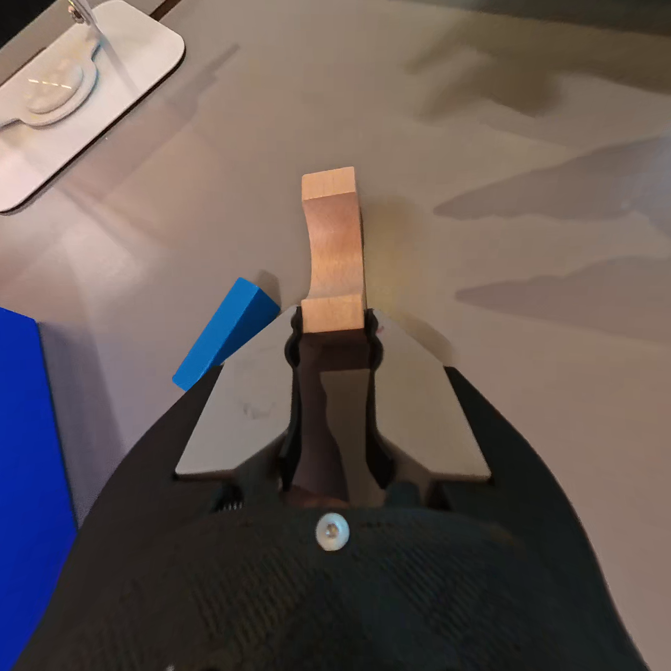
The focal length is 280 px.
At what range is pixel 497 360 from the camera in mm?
138

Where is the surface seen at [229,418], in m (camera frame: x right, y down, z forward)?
(-0.028, 0.022, 0.076)

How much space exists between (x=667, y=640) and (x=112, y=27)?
1.875 ft

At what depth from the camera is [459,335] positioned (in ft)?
0.475

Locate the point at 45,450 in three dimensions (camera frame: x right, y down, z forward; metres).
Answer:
(-0.163, 0.065, 0.158)

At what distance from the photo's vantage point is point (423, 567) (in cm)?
4.6

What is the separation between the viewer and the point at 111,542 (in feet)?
0.169

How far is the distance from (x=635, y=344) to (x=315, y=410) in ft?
0.502

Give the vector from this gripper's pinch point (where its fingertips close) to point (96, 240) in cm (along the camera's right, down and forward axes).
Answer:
(-17.9, -5.7, 5.9)

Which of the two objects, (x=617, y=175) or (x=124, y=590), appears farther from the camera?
(x=617, y=175)

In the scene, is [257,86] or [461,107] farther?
[257,86]

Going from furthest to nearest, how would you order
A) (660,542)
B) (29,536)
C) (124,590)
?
(29,536) > (660,542) > (124,590)

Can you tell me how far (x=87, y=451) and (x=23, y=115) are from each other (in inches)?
12.62

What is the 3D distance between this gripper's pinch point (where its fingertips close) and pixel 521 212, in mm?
116

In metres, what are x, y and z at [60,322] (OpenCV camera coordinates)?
(-0.193, -0.009, 0.197)

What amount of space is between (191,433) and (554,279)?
0.173 m

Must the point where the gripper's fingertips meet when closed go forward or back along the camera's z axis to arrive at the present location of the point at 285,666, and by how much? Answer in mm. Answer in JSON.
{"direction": "back", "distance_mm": 116}

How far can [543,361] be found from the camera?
134 millimetres

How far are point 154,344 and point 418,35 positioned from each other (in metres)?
0.286

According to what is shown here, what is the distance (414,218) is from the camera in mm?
167

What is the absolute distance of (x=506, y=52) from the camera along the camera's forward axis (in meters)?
0.186

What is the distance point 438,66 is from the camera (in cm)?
19.4

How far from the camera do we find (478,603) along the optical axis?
42 mm

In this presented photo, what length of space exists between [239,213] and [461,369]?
0.171 meters

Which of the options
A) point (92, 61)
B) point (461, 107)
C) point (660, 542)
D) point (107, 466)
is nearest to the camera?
point (660, 542)

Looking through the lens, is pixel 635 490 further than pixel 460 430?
Yes

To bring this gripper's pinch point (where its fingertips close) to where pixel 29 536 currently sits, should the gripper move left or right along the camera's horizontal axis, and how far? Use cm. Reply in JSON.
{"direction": "left", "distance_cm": 14.2}
